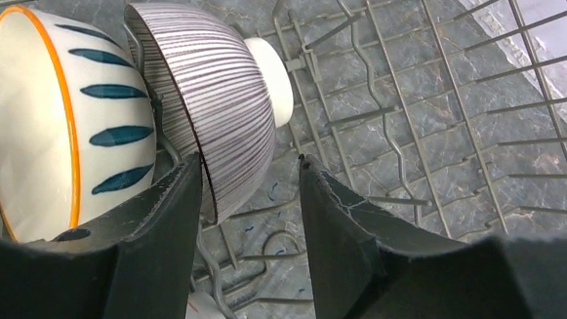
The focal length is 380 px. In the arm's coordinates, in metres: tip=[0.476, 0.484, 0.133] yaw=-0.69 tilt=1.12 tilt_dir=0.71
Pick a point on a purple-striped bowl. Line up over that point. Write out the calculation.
Purple-striped bowl: at (206, 73)
Spot straight below the gripper: (246, 167)
Error right in the image ≈ -0.020 m
Error up in the image ≈ 0.034 m
Image right, in the arm's axes = (cos(yaw), sin(yaw)) = (cos(-0.69), sin(-0.69)) = (0.771, -0.637)
Image up, in the arm's axes = (-sin(yaw), cos(yaw)) = (0.637, 0.771)
Move = error right * image right + error up * image up = -0.020 * (0.771, -0.637) + 0.034 * (0.637, 0.771) = (0.006, 0.039) m
New position = tip + move = (0.476, 0.484) + (0.006, 0.039) = (0.482, 0.523) m
Distance to move = sqrt(0.006^2 + 0.039^2) = 0.039 m
Lined up before moving (within 0.02 m)? 0.039 >= 0.02, so no
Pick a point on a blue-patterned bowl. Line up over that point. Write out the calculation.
Blue-patterned bowl: at (69, 127)
Spot straight below the gripper: (246, 167)
Error right in the image ≈ -0.065 m
Error up in the image ≈ 0.011 m
Image right, in the arm's axes = (cos(yaw), sin(yaw)) = (cos(-0.69), sin(-0.69)) = (0.771, -0.637)
Image up, in the arm's axes = (-sin(yaw), cos(yaw)) = (0.637, 0.771)
Move = error right * image right + error up * image up = -0.065 * (0.771, -0.637) + 0.011 * (0.637, 0.771) = (-0.043, 0.050) m
New position = tip + move = (0.476, 0.484) + (-0.043, 0.050) = (0.433, 0.534) m
Distance to move = sqrt((-0.043)^2 + 0.050^2) = 0.066 m
Lined up before moving (within 0.02 m)? 0.066 >= 0.02, so no
